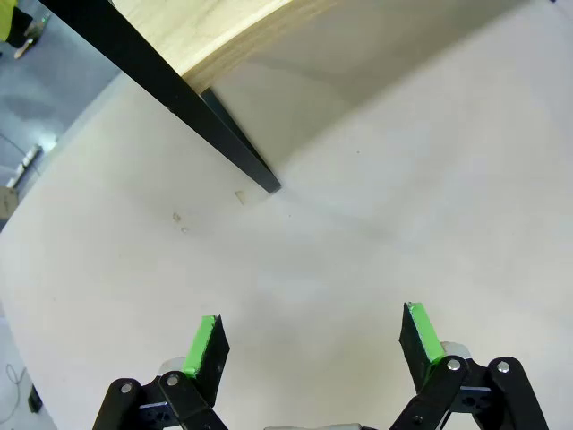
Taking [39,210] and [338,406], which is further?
[39,210]

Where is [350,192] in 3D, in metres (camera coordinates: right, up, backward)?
(0.046, 0.022, -0.243)

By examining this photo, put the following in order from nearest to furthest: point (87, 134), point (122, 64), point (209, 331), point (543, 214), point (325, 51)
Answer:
1. point (122, 64)
2. point (209, 331)
3. point (543, 214)
4. point (325, 51)
5. point (87, 134)

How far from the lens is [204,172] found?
10.56 inches

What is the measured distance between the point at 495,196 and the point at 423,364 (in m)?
0.181

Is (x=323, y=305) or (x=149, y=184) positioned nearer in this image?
(x=323, y=305)

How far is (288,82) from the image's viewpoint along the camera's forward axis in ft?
0.870

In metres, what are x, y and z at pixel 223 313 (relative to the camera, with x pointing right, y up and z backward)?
(-0.054, -0.075, -0.250)

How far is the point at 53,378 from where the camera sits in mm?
278

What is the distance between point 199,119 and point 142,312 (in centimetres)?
21.2

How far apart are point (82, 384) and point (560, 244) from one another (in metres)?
0.481

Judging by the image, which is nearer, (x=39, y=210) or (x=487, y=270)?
(x=487, y=270)

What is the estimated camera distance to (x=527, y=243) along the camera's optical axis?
211 millimetres

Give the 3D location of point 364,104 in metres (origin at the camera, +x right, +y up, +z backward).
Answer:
(0.061, 0.095, -0.250)

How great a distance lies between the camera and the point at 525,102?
0.222 meters

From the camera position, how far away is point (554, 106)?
215mm

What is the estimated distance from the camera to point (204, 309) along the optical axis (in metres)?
0.253

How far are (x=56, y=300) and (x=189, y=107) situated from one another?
31.1cm

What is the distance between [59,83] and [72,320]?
83.22 inches

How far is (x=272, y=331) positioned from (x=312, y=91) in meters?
0.198

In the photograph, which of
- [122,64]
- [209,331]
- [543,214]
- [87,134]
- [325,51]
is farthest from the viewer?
[87,134]

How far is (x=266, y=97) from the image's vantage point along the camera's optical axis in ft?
0.877

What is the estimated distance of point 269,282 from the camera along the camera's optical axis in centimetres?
24.6
